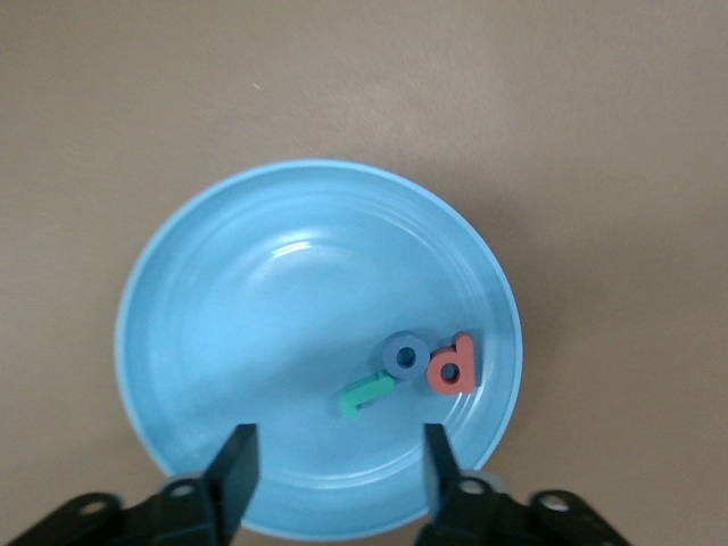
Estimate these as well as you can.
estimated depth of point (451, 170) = 0.222 m
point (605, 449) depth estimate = 0.254 m
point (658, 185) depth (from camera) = 0.225 m
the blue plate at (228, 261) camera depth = 0.224 m
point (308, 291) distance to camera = 0.229 m
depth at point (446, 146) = 0.220 m
